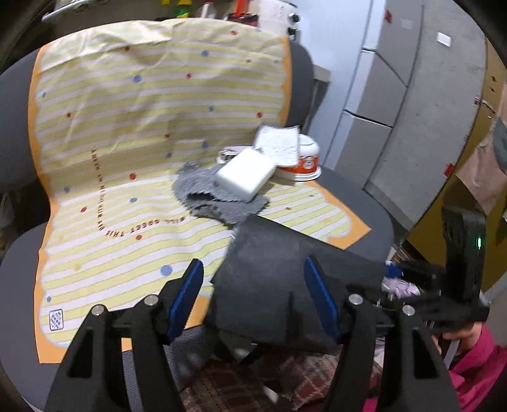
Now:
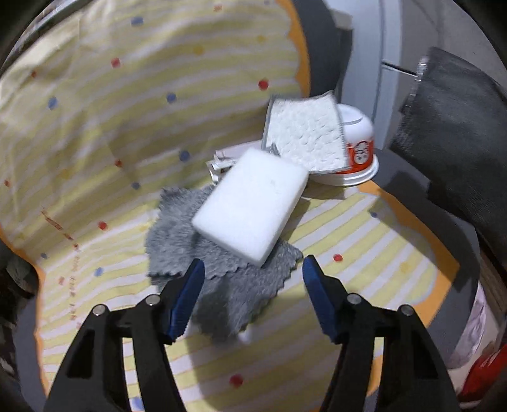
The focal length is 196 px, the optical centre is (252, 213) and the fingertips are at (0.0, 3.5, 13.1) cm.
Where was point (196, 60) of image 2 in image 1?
[229, 91]
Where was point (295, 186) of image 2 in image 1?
[269, 169]
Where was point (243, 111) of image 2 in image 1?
[244, 128]
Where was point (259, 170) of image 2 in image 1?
[252, 158]
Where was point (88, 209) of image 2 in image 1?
[128, 160]
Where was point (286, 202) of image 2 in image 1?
[264, 175]
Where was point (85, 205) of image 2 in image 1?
[128, 156]
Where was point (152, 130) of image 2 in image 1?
[194, 123]
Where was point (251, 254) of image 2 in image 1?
[247, 192]
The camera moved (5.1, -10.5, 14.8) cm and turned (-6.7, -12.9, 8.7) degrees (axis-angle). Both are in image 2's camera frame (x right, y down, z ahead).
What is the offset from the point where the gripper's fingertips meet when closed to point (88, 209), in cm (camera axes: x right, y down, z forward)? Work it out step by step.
Same point in image 1: (128, 160)
Lens distortion: too large to triangulate
Depth by eye ≈ 20.4 cm
Right of the camera ≈ -23.3 cm
Down from the camera ≈ -0.5 cm
From the fingertips = (right, down, depth) - fingertips = (-23.3, -0.5, 20.4) - (0.0, 3.5, 13.1) = (-23.3, -4.0, 7.3) cm
Between the fingers? no
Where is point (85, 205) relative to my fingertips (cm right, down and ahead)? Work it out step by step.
Same point in image 1: (128, 156)
Lens distortion: too large to triangulate
Depth by eye ≈ 19.6 cm
Right of the camera ≈ -23.3 cm
Down from the camera ≈ -1.1 cm
From the fingertips = (right, down, depth) - fingertips = (-23.3, -1.1, 19.6) - (0.0, 3.5, 13.1) = (-23.3, -4.6, 6.5) cm
Between the fingers? no
